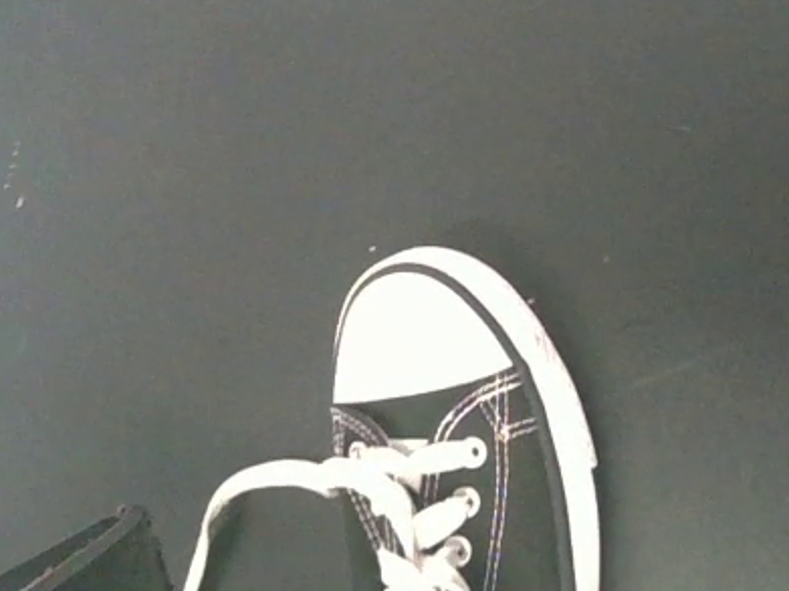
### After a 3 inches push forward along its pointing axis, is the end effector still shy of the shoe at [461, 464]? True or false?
true

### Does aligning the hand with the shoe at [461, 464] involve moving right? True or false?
false

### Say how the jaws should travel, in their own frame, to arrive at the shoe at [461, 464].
left by 0.8 inches, down by 3.8 inches, forward by 5.4 inches

